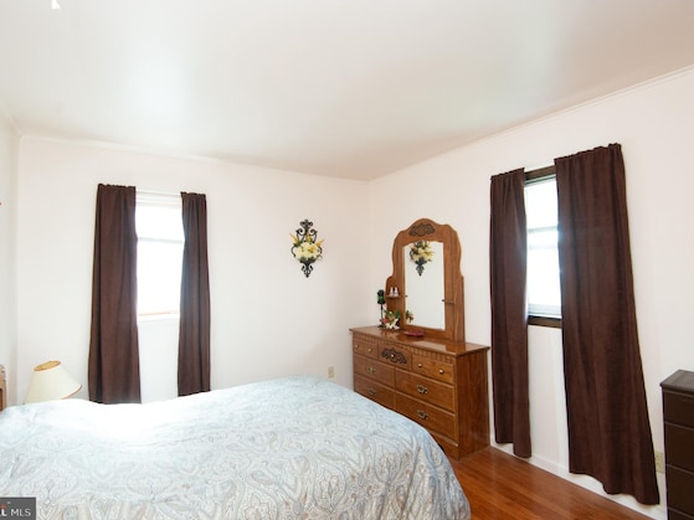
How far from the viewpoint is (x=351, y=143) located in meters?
3.12

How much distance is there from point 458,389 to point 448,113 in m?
2.09

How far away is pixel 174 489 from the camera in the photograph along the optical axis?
1395 millimetres

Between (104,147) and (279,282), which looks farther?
(279,282)

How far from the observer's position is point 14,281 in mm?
2665

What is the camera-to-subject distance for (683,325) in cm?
204

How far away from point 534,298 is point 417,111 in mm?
1696

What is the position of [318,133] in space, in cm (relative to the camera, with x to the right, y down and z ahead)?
(-23, -102, 287)

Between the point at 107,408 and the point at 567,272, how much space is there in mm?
3117

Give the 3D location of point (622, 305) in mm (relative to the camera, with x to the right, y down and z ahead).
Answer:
(1719, 285, 2217)

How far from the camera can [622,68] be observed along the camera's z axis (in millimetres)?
2008

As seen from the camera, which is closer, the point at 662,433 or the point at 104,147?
the point at 662,433

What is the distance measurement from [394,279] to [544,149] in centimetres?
198

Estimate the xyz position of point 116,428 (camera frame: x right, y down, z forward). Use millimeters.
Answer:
(-1235, 902, 1907)

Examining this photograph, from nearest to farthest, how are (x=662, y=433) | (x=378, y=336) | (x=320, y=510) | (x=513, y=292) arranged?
(x=320, y=510) → (x=662, y=433) → (x=513, y=292) → (x=378, y=336)

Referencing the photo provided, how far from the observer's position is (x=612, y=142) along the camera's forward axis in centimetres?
233

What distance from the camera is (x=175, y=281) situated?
333 cm

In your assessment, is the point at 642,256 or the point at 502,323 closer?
the point at 642,256

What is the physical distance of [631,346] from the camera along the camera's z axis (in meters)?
2.16

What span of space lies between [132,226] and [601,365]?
3.67 metres

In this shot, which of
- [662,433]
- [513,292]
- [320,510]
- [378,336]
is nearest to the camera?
[320,510]

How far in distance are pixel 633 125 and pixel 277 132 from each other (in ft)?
8.00

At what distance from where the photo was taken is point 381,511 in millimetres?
1627
